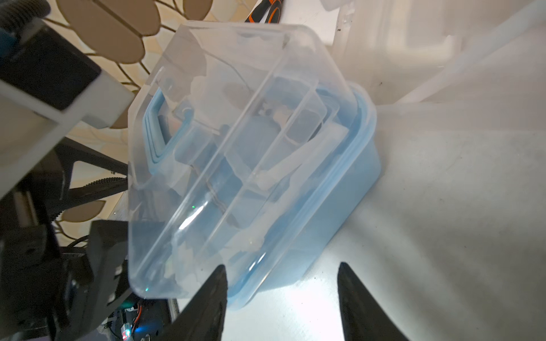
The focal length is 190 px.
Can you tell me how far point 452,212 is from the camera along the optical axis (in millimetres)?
130

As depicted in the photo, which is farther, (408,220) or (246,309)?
(246,309)

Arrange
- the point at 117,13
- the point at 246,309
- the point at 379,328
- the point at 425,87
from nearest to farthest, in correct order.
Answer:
1. the point at 379,328
2. the point at 425,87
3. the point at 246,309
4. the point at 117,13

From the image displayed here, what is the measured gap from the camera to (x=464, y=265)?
119 millimetres

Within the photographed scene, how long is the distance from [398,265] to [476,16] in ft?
0.644

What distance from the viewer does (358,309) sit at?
0.071 m

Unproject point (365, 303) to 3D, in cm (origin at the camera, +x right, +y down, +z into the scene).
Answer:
(3.4, 4.6, 7.0)

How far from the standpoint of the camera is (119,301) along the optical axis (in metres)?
0.148

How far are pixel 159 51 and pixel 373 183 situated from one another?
0.513 meters

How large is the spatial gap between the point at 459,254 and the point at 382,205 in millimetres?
51

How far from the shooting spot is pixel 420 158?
15.0 centimetres

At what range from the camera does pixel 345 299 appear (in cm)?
8.4

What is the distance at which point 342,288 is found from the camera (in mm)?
87

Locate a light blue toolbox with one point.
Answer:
(325, 224)

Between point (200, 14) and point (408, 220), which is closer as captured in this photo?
point (408, 220)

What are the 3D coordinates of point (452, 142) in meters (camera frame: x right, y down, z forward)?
(0.132, -0.018, 0.141)

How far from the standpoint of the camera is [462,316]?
0.371 ft

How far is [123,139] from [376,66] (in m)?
0.551
